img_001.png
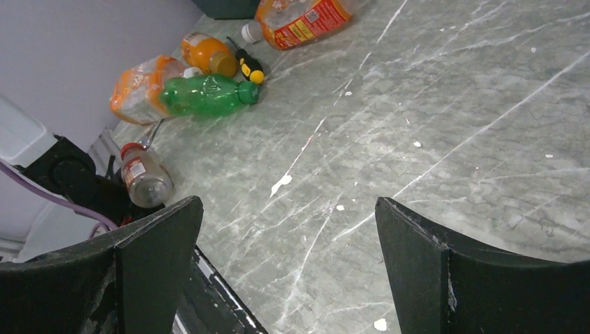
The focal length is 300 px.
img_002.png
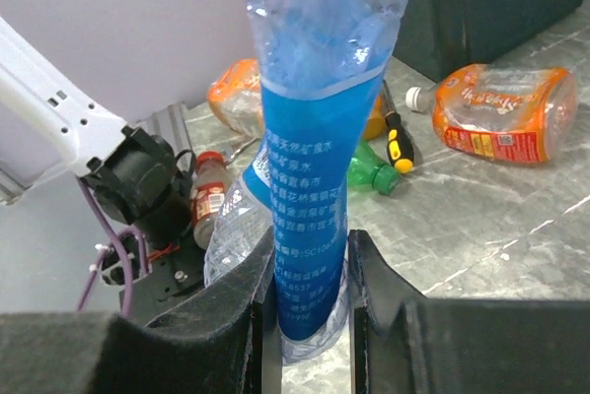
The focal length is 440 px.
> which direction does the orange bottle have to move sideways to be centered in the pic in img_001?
right
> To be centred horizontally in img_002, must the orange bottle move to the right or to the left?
left
